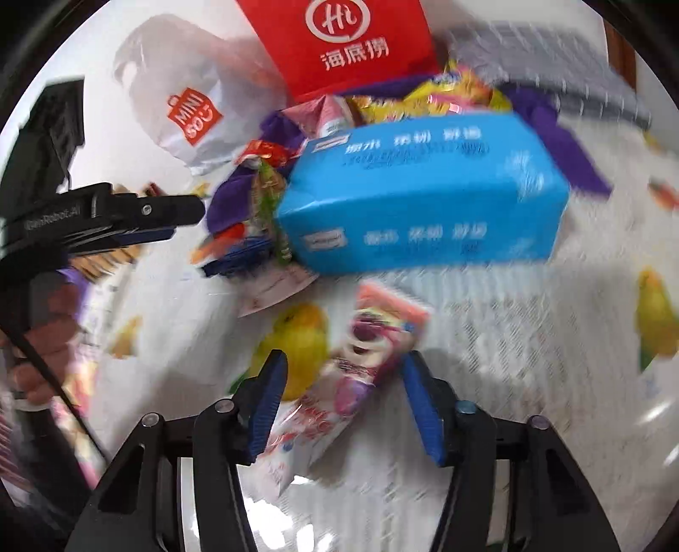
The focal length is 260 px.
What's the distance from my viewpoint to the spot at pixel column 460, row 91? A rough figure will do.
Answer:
about 0.18 m
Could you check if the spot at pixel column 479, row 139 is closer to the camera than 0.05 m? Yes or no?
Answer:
no
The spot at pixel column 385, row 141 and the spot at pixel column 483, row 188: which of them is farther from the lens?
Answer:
the spot at pixel column 385, row 141
